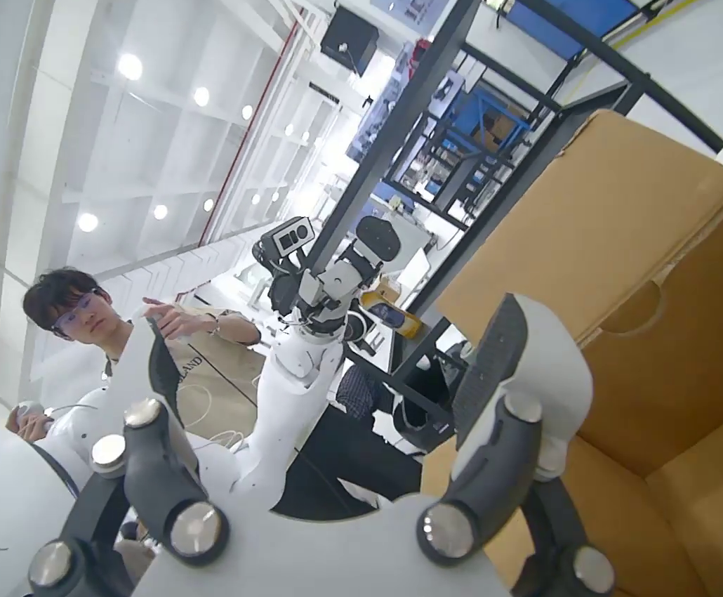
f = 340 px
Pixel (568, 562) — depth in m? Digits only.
0.068
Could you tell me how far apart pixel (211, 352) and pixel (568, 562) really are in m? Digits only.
1.050
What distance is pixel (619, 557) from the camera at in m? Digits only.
0.209
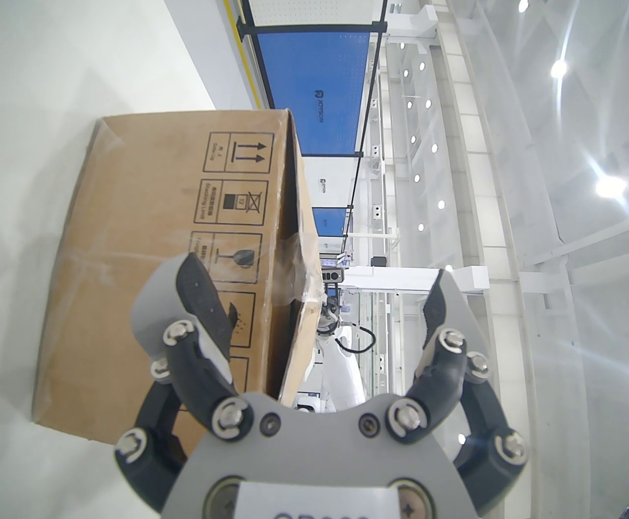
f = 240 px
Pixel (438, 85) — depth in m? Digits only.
6.030
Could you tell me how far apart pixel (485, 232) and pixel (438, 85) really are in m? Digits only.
4.385
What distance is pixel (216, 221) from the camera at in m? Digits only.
0.167
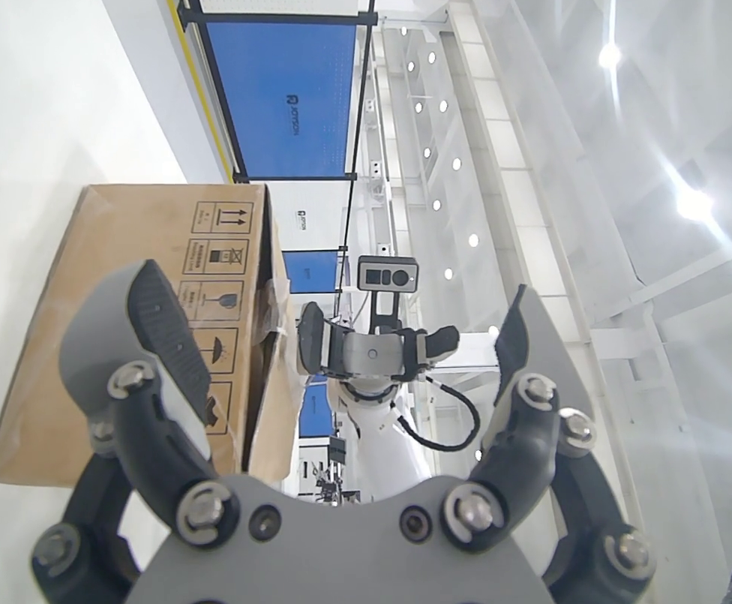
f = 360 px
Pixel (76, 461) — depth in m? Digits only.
0.215
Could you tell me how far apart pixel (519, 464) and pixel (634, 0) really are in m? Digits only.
6.330
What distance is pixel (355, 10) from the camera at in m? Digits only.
1.894
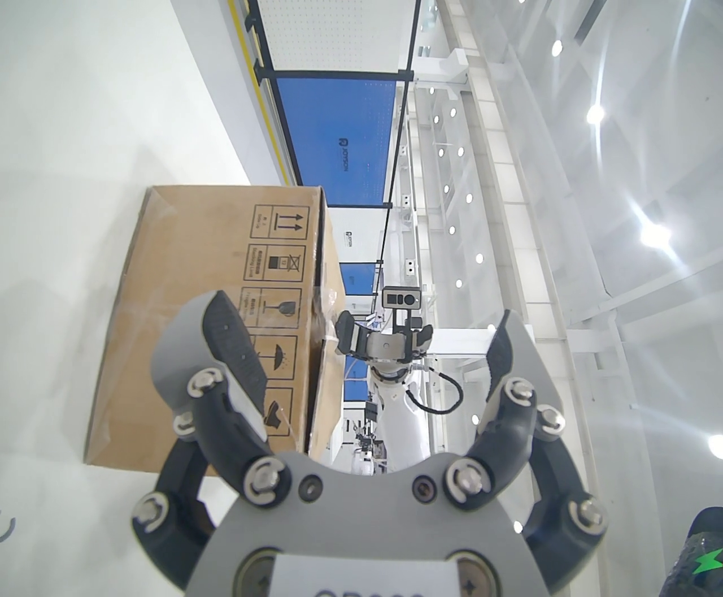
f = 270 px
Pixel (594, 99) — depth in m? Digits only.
4.088
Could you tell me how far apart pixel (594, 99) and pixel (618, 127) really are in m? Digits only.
0.734
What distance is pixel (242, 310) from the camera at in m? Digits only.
0.216
